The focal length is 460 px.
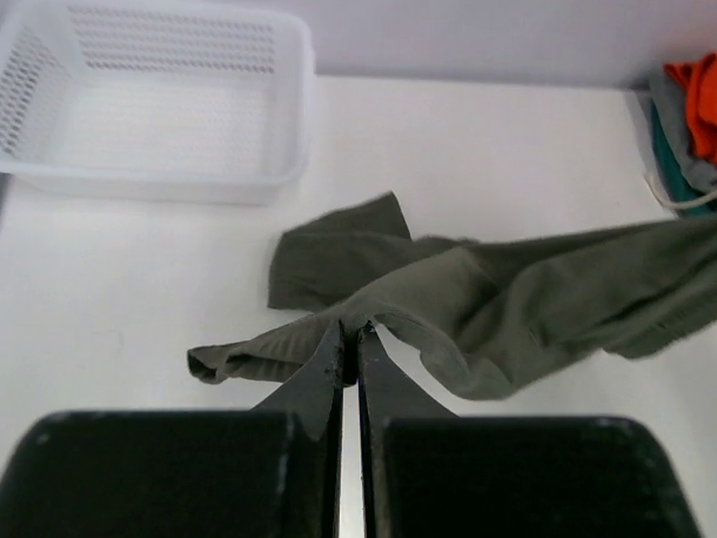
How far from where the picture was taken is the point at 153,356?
0.486m

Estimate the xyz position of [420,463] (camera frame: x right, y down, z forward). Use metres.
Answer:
(0.004, 0.014, 0.033)

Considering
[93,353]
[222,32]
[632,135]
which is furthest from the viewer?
[632,135]

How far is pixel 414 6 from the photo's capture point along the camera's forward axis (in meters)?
0.595

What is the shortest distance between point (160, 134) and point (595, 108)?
66.0 centimetres

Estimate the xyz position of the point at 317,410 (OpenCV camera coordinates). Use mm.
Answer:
(-7, 24, 77)

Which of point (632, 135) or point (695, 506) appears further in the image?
point (632, 135)

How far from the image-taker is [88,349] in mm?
477

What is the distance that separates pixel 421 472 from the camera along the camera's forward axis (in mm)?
33

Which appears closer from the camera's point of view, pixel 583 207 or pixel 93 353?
pixel 93 353

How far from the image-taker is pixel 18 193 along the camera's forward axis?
1.748 feet

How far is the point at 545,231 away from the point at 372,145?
0.871 feet

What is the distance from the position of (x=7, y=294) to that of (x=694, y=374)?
80.6 centimetres

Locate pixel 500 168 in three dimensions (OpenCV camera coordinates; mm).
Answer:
(200, -143, 658)

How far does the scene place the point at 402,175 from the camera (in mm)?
627

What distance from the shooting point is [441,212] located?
2.008 ft

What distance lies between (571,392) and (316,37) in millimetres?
560

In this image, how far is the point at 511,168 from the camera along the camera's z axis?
0.661 metres

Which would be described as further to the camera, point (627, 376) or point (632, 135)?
point (632, 135)

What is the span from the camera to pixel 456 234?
1.974ft

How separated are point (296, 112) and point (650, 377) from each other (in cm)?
53.4

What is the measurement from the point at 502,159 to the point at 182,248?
454 millimetres

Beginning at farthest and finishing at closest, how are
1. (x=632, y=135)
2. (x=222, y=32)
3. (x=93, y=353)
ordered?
(x=632, y=135)
(x=222, y=32)
(x=93, y=353)
